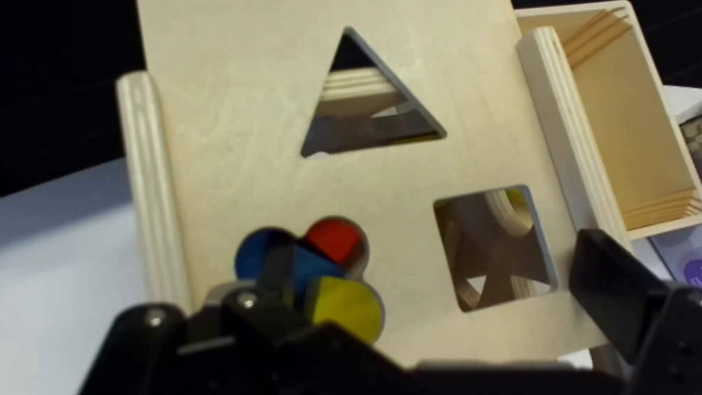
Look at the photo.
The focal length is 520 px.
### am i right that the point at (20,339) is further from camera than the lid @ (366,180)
Yes.

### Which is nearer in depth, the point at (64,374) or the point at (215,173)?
The point at (215,173).

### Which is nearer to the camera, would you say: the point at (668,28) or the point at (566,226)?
The point at (566,226).

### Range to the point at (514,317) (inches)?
6 in.

